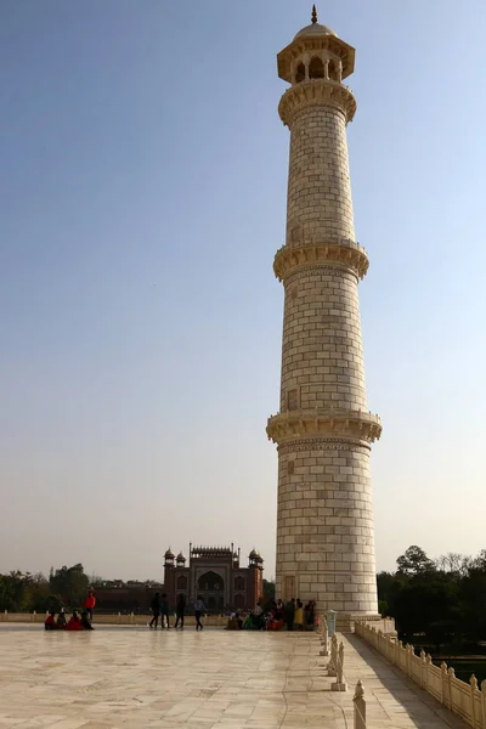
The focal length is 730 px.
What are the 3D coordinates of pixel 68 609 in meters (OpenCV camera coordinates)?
(-16.60, 23.31, 69.06)

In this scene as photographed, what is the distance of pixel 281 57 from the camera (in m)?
31.8

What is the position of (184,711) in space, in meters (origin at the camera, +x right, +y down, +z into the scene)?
(-0.77, 4.53, 9.47)

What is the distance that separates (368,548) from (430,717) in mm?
15702

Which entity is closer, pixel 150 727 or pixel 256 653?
pixel 150 727

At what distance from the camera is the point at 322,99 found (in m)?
29.6

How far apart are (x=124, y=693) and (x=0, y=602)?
2384 inches

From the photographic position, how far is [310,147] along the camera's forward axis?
95.2ft

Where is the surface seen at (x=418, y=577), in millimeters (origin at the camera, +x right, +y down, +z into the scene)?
(17152, 20831, 70875)

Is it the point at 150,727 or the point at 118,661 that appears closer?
the point at 150,727

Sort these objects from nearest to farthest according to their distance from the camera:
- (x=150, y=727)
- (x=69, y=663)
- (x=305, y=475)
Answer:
(x=150, y=727) < (x=69, y=663) < (x=305, y=475)

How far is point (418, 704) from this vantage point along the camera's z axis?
1060 centimetres

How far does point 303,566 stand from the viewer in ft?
80.4

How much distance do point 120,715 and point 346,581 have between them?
16128 millimetres

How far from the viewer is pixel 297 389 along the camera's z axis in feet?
86.7

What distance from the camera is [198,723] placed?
343 inches

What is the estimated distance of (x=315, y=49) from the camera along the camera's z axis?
3080cm

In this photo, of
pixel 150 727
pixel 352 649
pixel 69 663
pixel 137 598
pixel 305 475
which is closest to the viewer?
pixel 150 727

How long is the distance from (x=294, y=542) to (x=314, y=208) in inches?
497

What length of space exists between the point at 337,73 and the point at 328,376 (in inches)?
543

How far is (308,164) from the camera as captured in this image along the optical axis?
94.5ft

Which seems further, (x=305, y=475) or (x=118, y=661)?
(x=305, y=475)

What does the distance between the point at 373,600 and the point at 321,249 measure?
1277cm
